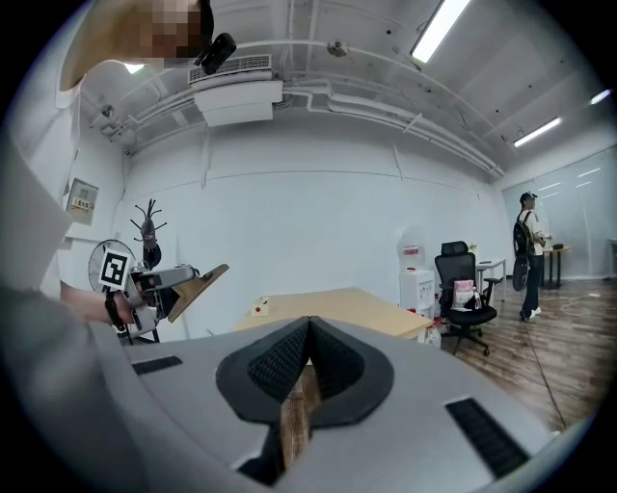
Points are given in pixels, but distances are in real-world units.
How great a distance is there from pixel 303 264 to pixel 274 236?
433 millimetres

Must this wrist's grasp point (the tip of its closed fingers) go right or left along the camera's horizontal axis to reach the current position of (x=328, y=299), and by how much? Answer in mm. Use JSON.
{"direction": "right", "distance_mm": 168}

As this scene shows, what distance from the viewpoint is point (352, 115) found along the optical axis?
140.3cm

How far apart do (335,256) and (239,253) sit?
3.418 ft

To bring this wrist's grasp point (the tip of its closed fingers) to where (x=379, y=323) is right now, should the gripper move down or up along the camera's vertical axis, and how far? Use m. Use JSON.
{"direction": "down", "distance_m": 0.365}

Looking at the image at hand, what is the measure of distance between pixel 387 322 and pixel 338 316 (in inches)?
11.30

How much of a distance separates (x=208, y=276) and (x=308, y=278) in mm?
1293

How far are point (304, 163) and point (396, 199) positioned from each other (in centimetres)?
131.1

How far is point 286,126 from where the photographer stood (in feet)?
5.661

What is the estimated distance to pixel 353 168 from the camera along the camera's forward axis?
5.695ft

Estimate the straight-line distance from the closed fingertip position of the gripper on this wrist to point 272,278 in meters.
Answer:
1.470

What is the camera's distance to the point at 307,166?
1.673 m

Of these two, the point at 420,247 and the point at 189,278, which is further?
the point at 420,247

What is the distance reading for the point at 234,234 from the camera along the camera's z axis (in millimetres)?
1499

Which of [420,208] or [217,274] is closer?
[217,274]

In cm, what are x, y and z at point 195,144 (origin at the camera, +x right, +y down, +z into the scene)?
(-168.7, -147.8, 156.3)

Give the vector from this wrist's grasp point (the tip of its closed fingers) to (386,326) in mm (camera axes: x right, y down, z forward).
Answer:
(389, 358, 516)

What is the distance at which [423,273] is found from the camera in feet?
4.478

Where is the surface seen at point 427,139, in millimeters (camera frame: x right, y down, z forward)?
(1838, -1652, 1593)

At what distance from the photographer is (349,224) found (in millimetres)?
1639

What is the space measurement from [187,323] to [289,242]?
63.40 inches

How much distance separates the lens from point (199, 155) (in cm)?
155.1

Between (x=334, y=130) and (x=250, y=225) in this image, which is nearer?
(x=250, y=225)

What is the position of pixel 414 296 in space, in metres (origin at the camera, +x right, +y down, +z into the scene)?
(1.171, 0.576, 1.381)

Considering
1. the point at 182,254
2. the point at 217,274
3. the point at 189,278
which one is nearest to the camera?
the point at 189,278

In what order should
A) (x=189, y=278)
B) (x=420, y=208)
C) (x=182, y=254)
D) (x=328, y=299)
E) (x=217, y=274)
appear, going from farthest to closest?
(x=420, y=208) > (x=182, y=254) > (x=328, y=299) > (x=217, y=274) > (x=189, y=278)

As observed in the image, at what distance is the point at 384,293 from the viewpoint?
1593mm
